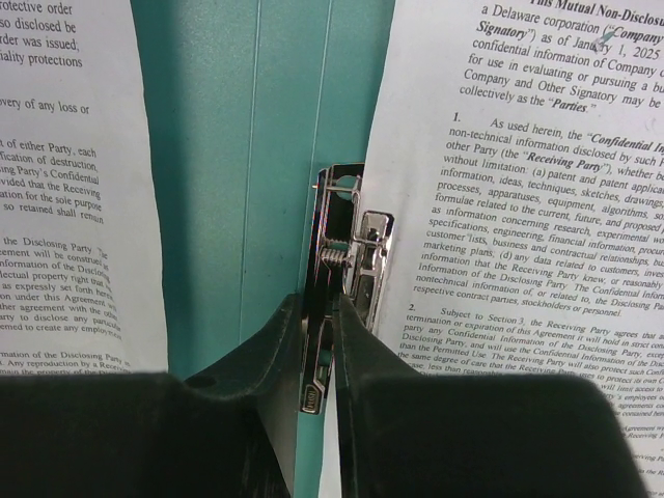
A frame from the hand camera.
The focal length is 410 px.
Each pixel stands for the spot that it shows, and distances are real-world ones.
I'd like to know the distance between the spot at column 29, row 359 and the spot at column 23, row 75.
0.105 m
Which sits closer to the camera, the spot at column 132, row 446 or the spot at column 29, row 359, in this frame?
The spot at column 132, row 446
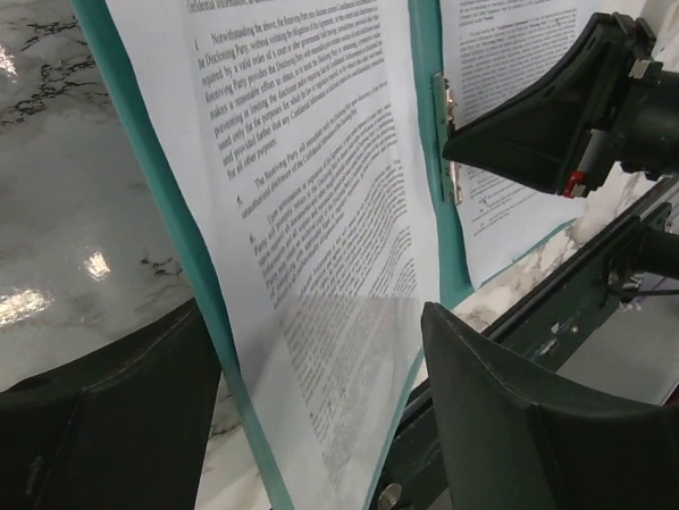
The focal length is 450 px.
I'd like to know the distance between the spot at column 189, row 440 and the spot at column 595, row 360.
0.710 m
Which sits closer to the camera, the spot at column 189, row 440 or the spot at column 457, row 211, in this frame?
The spot at column 189, row 440
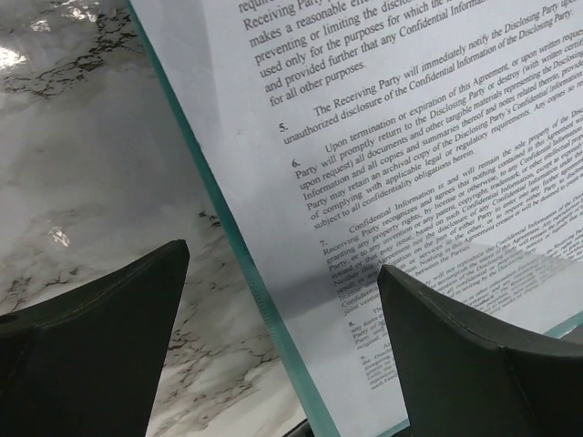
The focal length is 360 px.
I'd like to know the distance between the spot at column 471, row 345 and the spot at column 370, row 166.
0.078 m
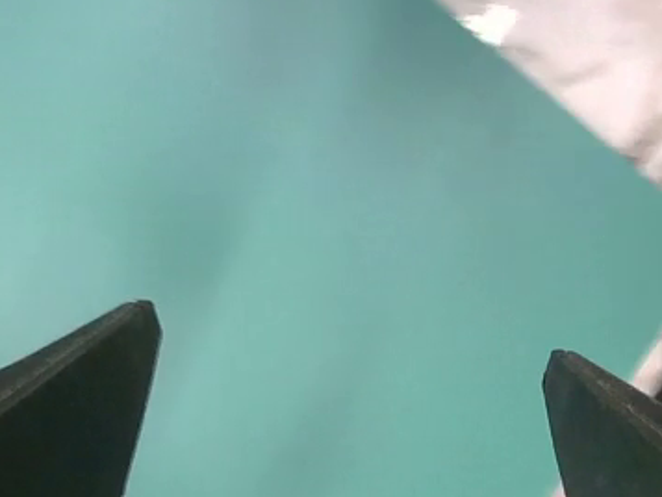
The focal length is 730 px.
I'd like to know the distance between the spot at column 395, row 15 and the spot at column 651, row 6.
0.111 m
